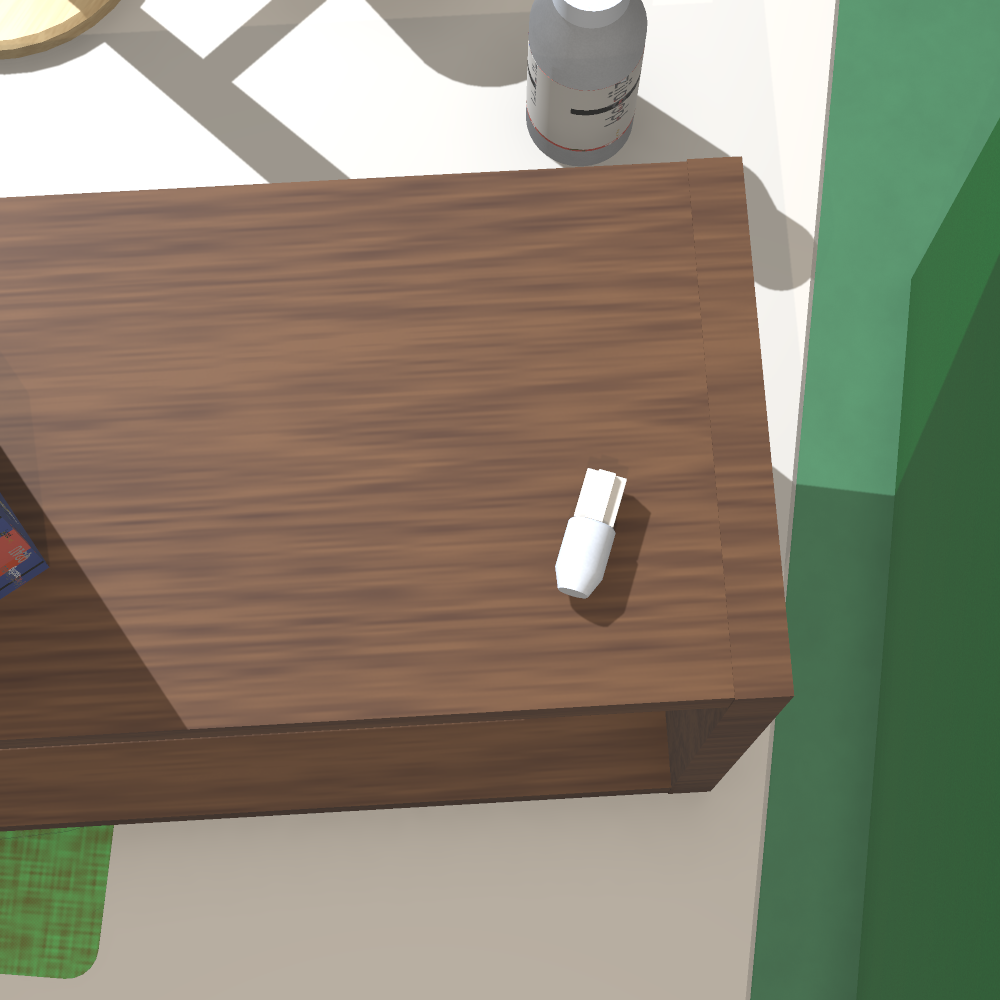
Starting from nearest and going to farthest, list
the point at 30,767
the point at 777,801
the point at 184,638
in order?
1. the point at 184,638
2. the point at 30,767
3. the point at 777,801

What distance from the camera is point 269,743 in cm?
77.4

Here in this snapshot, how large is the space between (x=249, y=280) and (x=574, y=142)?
26.9cm

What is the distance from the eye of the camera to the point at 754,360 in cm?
59.2

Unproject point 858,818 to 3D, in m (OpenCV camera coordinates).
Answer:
(0.282, 0.251, 1.586)

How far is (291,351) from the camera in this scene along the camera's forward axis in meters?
0.593

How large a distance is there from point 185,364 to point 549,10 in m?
0.251

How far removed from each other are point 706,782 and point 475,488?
0.222m

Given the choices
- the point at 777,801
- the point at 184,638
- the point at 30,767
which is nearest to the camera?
the point at 184,638

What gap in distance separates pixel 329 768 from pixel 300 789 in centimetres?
1.4

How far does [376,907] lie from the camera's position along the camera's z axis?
0.775 meters

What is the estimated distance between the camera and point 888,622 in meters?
1.610

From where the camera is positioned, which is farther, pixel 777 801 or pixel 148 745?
pixel 777 801

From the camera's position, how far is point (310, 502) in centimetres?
58.1

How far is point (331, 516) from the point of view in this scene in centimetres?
58.0

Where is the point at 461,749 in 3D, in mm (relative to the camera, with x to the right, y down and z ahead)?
(-15, 96, 774)

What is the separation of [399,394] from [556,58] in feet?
0.771

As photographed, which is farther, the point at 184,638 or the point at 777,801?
the point at 777,801

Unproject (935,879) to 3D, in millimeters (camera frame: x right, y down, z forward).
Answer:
(284, 247, 1312)

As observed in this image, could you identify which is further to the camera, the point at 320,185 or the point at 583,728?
the point at 583,728

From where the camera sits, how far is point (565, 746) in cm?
77.4

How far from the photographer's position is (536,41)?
2.548 ft

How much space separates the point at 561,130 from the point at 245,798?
297 millimetres
